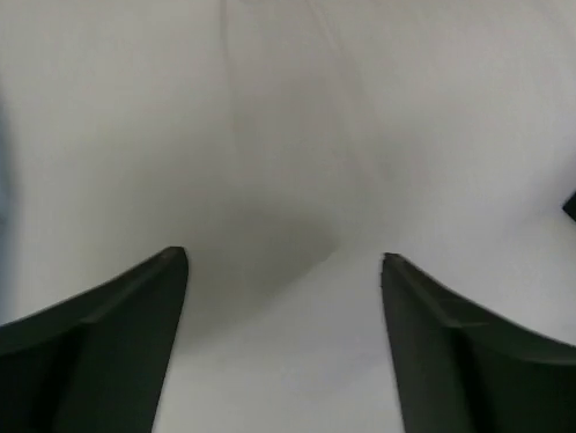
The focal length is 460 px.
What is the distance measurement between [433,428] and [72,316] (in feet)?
0.244

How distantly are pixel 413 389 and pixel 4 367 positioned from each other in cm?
8.3

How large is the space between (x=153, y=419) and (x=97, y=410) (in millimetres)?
36

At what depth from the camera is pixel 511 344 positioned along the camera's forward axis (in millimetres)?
72

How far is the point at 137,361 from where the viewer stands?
0.106 m

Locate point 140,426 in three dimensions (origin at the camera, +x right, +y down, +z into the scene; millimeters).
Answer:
(-35, 50, 109)

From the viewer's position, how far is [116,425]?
0.095 metres

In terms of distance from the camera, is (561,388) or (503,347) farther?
(503,347)

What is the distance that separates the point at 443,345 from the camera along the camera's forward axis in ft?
0.272

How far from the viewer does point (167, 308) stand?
0.129 meters

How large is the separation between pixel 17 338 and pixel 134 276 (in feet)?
0.134

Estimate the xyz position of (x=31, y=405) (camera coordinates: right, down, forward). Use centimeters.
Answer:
(-3.7, 2.7, 6.6)

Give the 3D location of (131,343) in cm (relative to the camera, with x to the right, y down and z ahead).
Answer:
(-3.5, 2.8, 10.3)

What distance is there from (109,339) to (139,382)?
2.3 centimetres

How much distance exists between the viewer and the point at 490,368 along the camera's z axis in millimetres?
63

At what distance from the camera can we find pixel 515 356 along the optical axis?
63 millimetres

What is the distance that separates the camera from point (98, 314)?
9.0 centimetres

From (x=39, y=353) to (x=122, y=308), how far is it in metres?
0.029

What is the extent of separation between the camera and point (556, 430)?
5.2 cm
